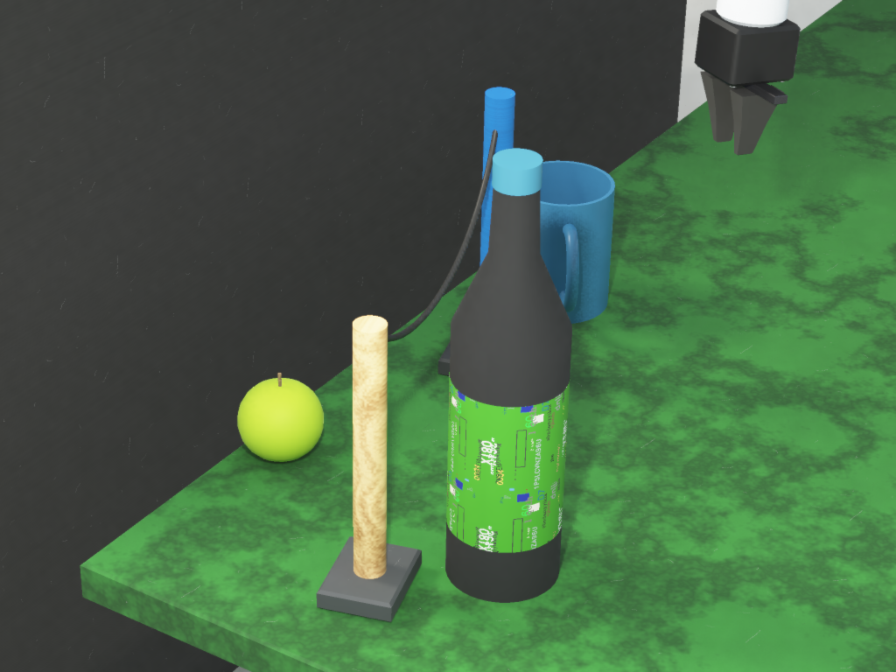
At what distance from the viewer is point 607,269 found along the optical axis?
175.2 cm

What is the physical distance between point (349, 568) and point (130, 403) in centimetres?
64.8

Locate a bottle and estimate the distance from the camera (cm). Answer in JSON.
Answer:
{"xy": [508, 404], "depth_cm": 135.3}

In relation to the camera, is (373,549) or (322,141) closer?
(373,549)

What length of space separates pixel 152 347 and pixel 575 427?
1.847 feet

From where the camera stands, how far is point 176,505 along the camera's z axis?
1.52 metres

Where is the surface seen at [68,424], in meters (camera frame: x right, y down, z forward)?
(-0.339, 0.079, 1.961)

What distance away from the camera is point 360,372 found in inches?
53.06

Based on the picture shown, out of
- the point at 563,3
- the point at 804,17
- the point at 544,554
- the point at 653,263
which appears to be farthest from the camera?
the point at 804,17

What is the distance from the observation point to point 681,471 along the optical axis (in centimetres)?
156.7

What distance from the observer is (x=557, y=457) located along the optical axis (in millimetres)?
1393

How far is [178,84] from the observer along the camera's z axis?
6.412ft

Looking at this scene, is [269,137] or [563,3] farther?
[563,3]

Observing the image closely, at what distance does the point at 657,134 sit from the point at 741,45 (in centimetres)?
144.3

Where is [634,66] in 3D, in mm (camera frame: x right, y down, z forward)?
(234, -339, 2754)

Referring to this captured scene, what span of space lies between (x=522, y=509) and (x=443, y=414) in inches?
9.62

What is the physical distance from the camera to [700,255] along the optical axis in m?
1.85

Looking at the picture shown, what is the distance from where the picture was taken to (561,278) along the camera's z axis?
1.73 m
